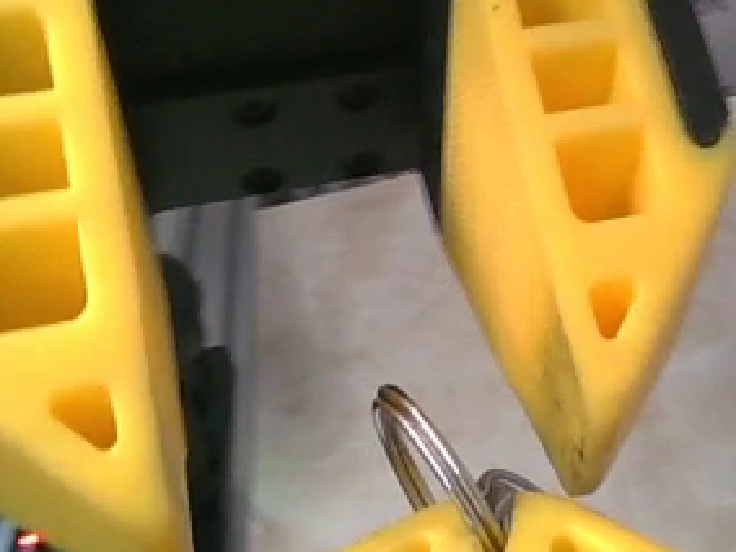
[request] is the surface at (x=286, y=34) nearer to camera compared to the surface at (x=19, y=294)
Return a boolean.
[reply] False
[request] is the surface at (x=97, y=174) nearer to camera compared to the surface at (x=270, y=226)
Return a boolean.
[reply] True
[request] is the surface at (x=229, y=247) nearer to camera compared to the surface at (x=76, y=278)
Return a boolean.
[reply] False
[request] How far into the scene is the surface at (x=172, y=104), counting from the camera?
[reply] Somewhere near 150 millimeters.
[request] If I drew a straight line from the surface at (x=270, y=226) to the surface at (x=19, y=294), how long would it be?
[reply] Roughly 604 millimeters.
